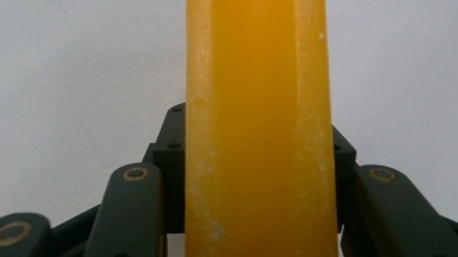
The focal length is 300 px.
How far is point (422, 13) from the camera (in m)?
0.138
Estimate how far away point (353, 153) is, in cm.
8.2
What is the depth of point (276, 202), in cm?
6.9
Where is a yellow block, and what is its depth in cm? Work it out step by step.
Pixel: (261, 254)
Endpoints: (186, 134), (331, 134)
Span in pixels = 331 - 186 = 145 px
True span: about 3.5 cm
Distance from the camera = focal length * true span / span in pixels = 300 * 3.5 / 145 = 7.2 cm
